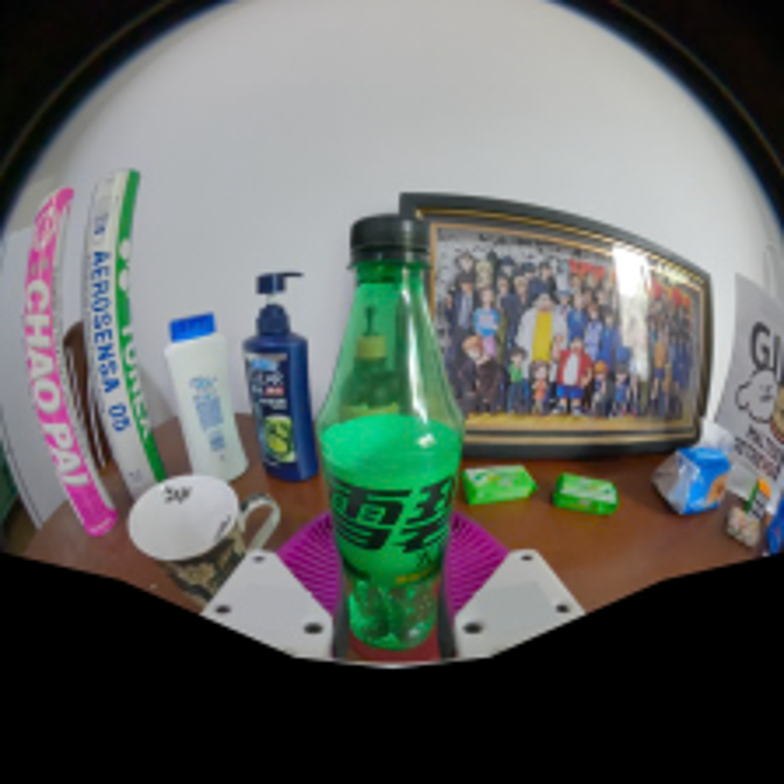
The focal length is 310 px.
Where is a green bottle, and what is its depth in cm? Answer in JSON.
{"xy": [390, 425], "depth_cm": 8.9}
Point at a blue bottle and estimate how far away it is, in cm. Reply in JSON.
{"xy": [274, 358], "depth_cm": 29.8}
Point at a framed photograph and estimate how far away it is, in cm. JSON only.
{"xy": [558, 334], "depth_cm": 36.9}
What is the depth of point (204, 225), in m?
0.420
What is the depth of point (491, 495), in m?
0.319
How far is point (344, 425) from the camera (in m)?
0.092
